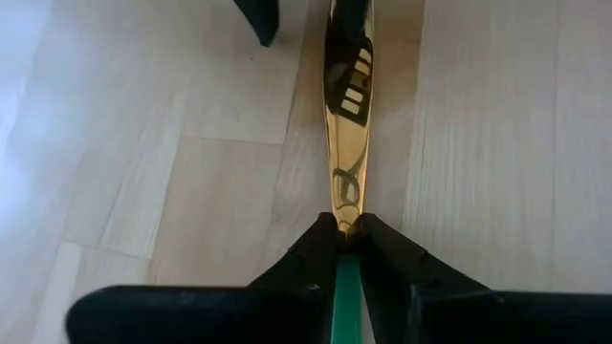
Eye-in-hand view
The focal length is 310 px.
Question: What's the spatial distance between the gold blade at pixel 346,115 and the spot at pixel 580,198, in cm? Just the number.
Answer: 8.0

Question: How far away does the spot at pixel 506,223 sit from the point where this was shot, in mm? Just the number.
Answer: 101

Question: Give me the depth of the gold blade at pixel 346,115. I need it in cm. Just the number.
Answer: 10.8

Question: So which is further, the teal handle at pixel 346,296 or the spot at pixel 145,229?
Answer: spot at pixel 145,229

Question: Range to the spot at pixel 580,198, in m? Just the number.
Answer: 0.098

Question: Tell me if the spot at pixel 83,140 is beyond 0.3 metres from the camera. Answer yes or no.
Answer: No

